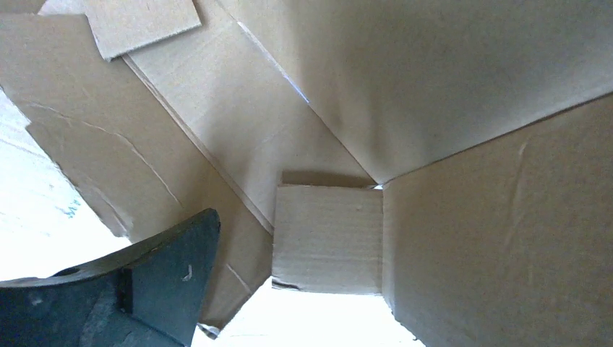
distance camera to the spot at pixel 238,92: 0.168 metres
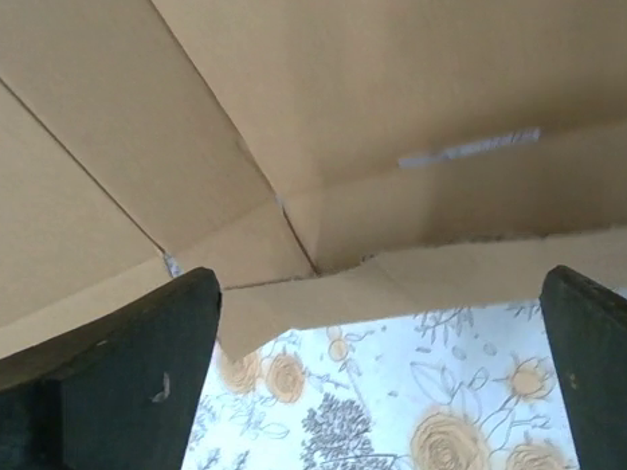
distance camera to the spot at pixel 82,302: 0.303 metres
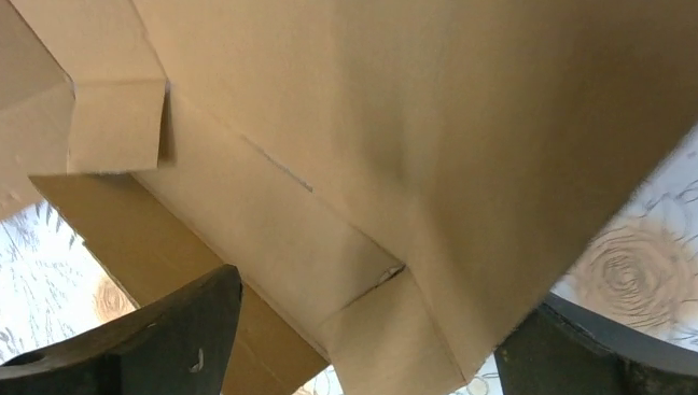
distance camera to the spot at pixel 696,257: 0.167 metres
